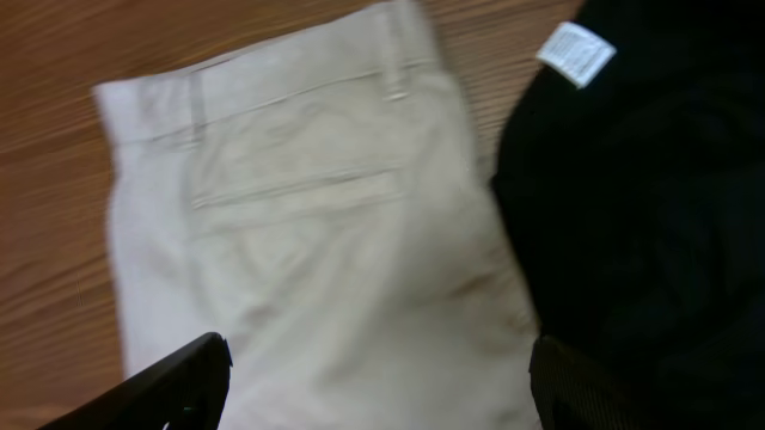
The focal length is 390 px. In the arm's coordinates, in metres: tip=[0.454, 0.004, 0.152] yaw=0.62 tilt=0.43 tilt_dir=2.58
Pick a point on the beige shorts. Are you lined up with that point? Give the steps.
Beige shorts: at (306, 238)
Spot straight below the gripper: (423, 259)
Gap right in the picture ~ -0.081 m
Gap up in the picture ~ 0.012 m
Picture right, in the arm's axes = (cos(yaw), sin(yaw)) = (cos(0.62), sin(0.62)) = (0.814, 0.581)
Picture up, in the arm's axes = (-sin(yaw), cos(yaw)) = (-0.581, 0.814)
Move = gap right * picture right + gap up * picture up = -0.081 * (0.814, 0.581) + 0.012 * (-0.581, 0.814) = (-0.073, -0.037) m
Goal = tip + move = (0.454, 0.004) + (-0.073, -0.037) = (0.381, -0.033) m
Distance to move = sqrt((-0.073)**2 + (-0.037)**2) = 0.082 m
Lined up (within 0.02 m)? 0.082 >= 0.02, so no
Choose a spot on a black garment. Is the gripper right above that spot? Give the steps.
Black garment: at (628, 184)
Spot straight below the gripper: (423, 259)
Gap right in the picture ~ 0.113 m
Gap up in the picture ~ 0.047 m
Picture right, in the arm's axes = (cos(yaw), sin(yaw)) = (cos(0.62), sin(0.62)) = (0.814, 0.581)
Picture up, in the arm's axes = (-sin(yaw), cos(yaw)) = (-0.581, 0.814)
Move = gap right * picture right + gap up * picture up = 0.113 * (0.814, 0.581) + 0.047 * (-0.581, 0.814) = (0.065, 0.104) m
Goal = tip + move = (0.454, 0.004) + (0.065, 0.104) = (0.519, 0.108) m
Distance to move = sqrt(0.065**2 + 0.104**2) = 0.123 m
Lined up (within 0.02 m)? 0.123 >= 0.02, so no
